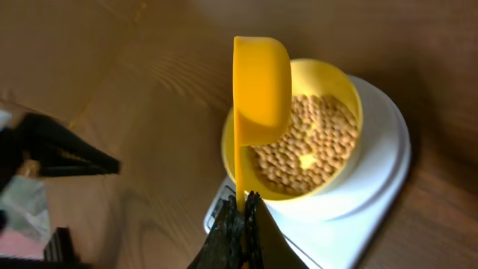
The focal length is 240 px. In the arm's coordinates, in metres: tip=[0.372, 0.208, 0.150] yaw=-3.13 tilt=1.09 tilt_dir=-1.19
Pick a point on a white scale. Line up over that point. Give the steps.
White scale: pixel (331, 226)
Spot straight below the gripper: (335, 252)
Error right in the image: about 0.000 m
Error up in the image: about 0.019 m
Image right, in the arm's axes = (cos(yaw), sin(yaw)) = (cos(-3.13), sin(-3.13)) = (-1.000, -0.012)
Image up, in the arm's axes = (-sin(yaw), cos(yaw)) = (0.012, -1.000)
Move = error right * image right + error up * image up = 0.000 * (-1.000, -0.012) + 0.019 * (0.012, -1.000) = (0.000, -0.019) m
New position = tip + move = (0.372, 0.208) + (0.000, -0.019) = (0.372, 0.189) m
Distance to move = sqrt(0.000^2 + (-0.019)^2) = 0.019 m
Lined up already (within 0.02 m)? 0.019 < 0.02, so yes
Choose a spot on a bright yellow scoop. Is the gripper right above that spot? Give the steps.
Bright yellow scoop: pixel (261, 66)
Spot straight below the gripper: (335, 252)
Error right in the image: about 0.019 m (as if seen from straight overhead; perspective puts the point's pixel left of the landing spot)
Error up in the image: about 0.069 m
Image right, in the arm's axes = (cos(yaw), sin(yaw)) = (cos(-3.13), sin(-3.13)) = (-1.000, -0.012)
Image up, in the arm's axes = (-sin(yaw), cos(yaw)) = (0.012, -1.000)
Move = error right * image right + error up * image up = 0.019 * (-1.000, -0.012) + 0.069 * (0.012, -1.000) = (-0.018, -0.069) m
New position = tip + move = (0.372, 0.208) + (-0.018, -0.069) = (0.354, 0.139) m
Distance to move = sqrt((-0.018)^2 + (-0.069)^2) = 0.071 m
Lined up (within 0.02 m)? 0.071 >= 0.02, so no
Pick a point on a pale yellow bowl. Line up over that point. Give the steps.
Pale yellow bowl: pixel (319, 79)
Spot straight below the gripper: (335, 252)
Error right in the image: about 0.028 m (as if seen from straight overhead; perspective puts the point's pixel left of the landing spot)
Error up in the image: about 0.122 m
Image right, in the arm's axes = (cos(yaw), sin(yaw)) = (cos(-3.13), sin(-3.13)) = (-1.000, -0.012)
Image up, in the arm's axes = (-sin(yaw), cos(yaw)) = (0.012, -1.000)
Move = error right * image right + error up * image up = 0.028 * (-1.000, -0.012) + 0.122 * (0.012, -1.000) = (-0.027, -0.122) m
New position = tip + move = (0.372, 0.208) + (-0.027, -0.122) = (0.345, 0.086) m
Distance to move = sqrt((-0.027)^2 + (-0.122)^2) = 0.125 m
Lined up already (within 0.02 m)? 0.125 >= 0.02, so no
